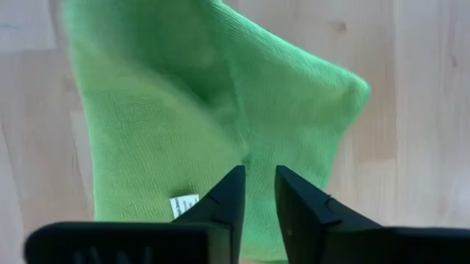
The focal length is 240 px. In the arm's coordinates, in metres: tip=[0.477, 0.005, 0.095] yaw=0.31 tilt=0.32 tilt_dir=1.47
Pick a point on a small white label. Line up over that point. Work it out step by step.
Small white label: pixel (181, 202)
Spot straight below the gripper: (236, 151)
Offset right in the image: about -0.045 m
Offset up in the image: about -0.042 m
Image right, in the arm's axes = (cos(yaw), sin(yaw)) = (cos(0.31), sin(0.31)) = (0.952, 0.305)
Image up, in the arm's axes = (-sin(yaw), cos(yaw)) = (-0.305, 0.952)
Move = offset right * image right + offset up * image up = -0.045 * (0.952, 0.305) + (-0.042) * (-0.305, 0.952) = (-0.030, -0.054) m
Goal = tip + move = (0.477, 0.005) + (-0.030, -0.054) = (0.447, -0.049) m
Length of the move = sqrt((-0.030)^2 + (-0.054)^2) = 0.062 m
Lined up already (within 0.02 m)? 0.062 >= 0.02, so no
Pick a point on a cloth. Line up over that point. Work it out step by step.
Cloth: pixel (209, 98)
Spot straight below the gripper: (236, 151)
Offset right in the image: about -0.022 m
Offset up in the image: about 0.043 m
Image right, in the arm's axes = (cos(yaw), sin(yaw)) = (cos(0.31), sin(0.31)) = (0.952, 0.305)
Image up, in the arm's axes = (-sin(yaw), cos(yaw)) = (-0.305, 0.952)
Move = offset right * image right + offset up * image up = -0.022 * (0.952, 0.305) + 0.043 * (-0.305, 0.952) = (-0.034, 0.034) m
Goal = tip + move = (0.477, 0.005) + (-0.034, 0.034) = (0.443, 0.039) m
Length of the move = sqrt((-0.034)^2 + 0.034^2) = 0.048 m
Lined up already (within 0.02 m)? 0.048 >= 0.02, so no
